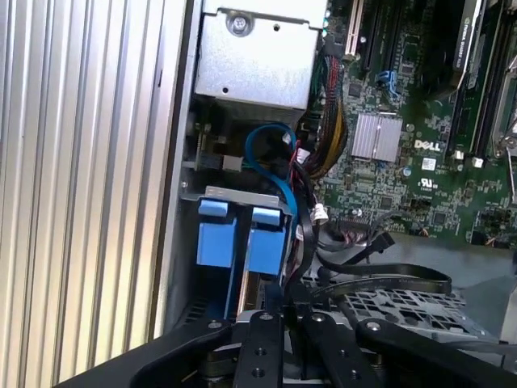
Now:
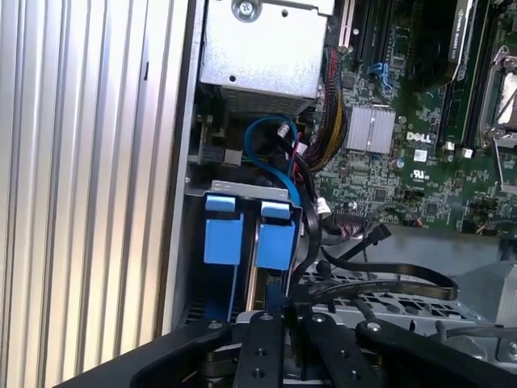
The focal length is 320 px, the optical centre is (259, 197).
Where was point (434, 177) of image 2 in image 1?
[442, 186]
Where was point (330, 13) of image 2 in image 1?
[323, 26]
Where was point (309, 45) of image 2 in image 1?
[300, 58]
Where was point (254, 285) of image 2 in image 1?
[245, 289]
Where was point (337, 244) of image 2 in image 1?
[340, 251]
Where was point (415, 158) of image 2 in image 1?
[423, 167]
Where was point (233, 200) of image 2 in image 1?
[225, 205]
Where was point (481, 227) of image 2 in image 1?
[491, 239]
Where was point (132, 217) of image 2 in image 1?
[143, 217]
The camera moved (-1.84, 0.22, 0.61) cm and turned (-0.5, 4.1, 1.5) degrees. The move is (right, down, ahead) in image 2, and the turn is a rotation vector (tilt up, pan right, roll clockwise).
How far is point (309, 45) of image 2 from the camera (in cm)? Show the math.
Same point in image 1: (300, 58)
Lens distortion: small
With the camera's turn undone = (300, 58) rotated by (0.5, -4.1, -1.5) degrees = (273, 55)
Shift in x = 273 − 309 = -36 px
Pixels from centre = 273 − 259 = 14 px
Depth = (focal length × move right − pixels from centre × move ahead) ÷ shift = (320 × (-1.84) − 14 × 0.61) ÷ (-36) = (-588.8 − 8.54) ÷ (-36) = -597.34 ÷ (-36) = 16.6 cm
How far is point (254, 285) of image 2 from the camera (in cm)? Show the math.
Same point in image 1: (245, 289)
Lens distortion: small
With the camera's turn undone = (245, 289) rotated by (0.5, -4.1, -1.5) degrees = (224, 287)
Shift in x = 224 − 254 = -30 px
Pixels from centre = 224 − 259 = -35 px
Depth = (focal length × move right − pixels from centre × move ahead) ÷ shift = (320 × (-1.84) − (-35) × 0.61) ÷ (-30) = (-588.8 − (-21.35)) ÷ (-30) = -567.45 ÷ (-30) = 18.9 cm
